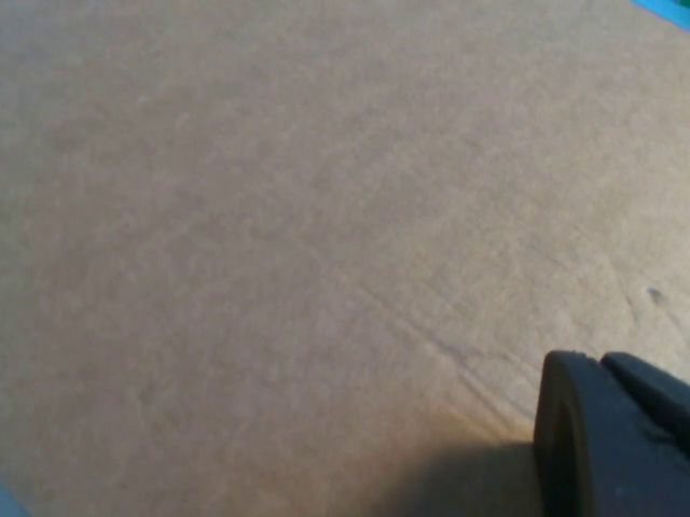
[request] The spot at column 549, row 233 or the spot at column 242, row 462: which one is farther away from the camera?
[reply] The spot at column 549, row 233.
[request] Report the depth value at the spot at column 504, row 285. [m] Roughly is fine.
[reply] 0.18 metres.
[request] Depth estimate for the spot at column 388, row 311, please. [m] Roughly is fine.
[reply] 0.16 metres.
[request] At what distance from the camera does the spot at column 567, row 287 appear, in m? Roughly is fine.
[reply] 0.18 metres.
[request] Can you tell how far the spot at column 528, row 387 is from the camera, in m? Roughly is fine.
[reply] 0.16 metres.
